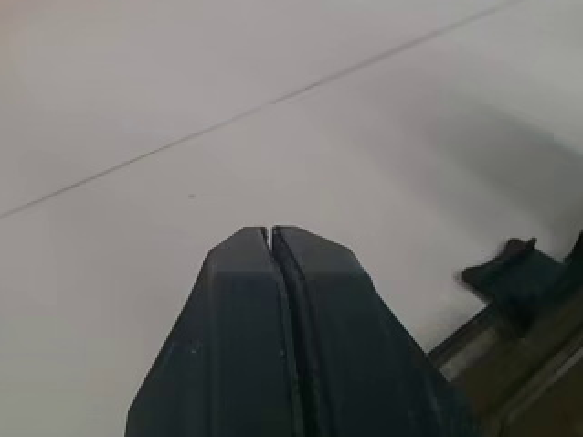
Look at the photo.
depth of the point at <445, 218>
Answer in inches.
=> about 10.5 in
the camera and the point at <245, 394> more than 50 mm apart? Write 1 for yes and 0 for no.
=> 1
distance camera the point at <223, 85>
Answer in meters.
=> about 0.319 m
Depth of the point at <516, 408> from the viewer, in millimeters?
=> about 202 mm
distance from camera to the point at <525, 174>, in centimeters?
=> about 29.4 cm
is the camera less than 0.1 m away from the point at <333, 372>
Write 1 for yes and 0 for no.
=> 1
